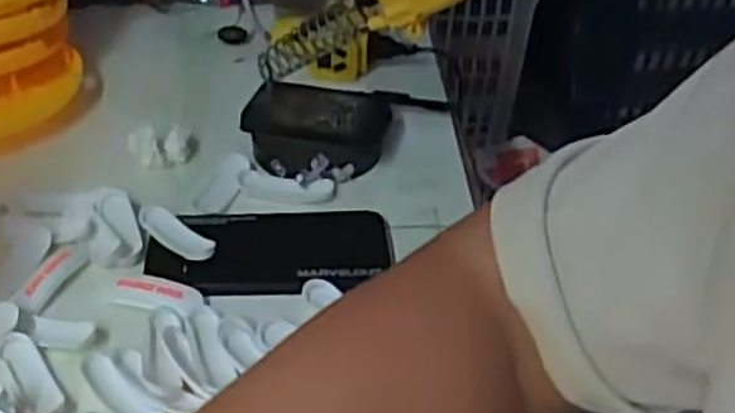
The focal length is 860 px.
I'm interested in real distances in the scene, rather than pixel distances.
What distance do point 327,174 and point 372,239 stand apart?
0.079 meters

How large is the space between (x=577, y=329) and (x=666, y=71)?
1.422 meters

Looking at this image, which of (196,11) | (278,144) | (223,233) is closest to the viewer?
(223,233)

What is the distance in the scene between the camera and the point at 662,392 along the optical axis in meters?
0.326

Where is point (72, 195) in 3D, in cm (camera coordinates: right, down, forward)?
(-21.3, -0.9, 60.4)

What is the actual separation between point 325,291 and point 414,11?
19.8 centimetres

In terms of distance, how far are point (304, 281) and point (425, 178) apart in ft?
0.498

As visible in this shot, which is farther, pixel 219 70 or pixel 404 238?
pixel 219 70

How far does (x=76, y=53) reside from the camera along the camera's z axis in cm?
72.7

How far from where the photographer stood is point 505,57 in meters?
1.791

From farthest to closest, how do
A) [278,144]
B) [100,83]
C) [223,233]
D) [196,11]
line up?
[196,11], [100,83], [278,144], [223,233]

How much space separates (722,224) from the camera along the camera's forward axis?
0.922 ft

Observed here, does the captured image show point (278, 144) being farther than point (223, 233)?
Yes

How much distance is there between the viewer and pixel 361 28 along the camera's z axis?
62.3 cm

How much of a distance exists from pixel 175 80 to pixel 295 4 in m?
0.202

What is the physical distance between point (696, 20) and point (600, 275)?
147.0cm

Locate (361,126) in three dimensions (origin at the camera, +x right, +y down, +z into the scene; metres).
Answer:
(-0.007, -0.060, 0.660)

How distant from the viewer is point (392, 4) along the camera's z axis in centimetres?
59.6

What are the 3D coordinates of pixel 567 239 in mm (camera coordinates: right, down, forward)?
(69, 12, 317)

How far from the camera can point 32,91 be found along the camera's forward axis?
27.35 inches

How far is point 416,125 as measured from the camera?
27.70 inches

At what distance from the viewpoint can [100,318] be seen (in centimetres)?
52.0

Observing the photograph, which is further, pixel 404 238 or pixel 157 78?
pixel 157 78
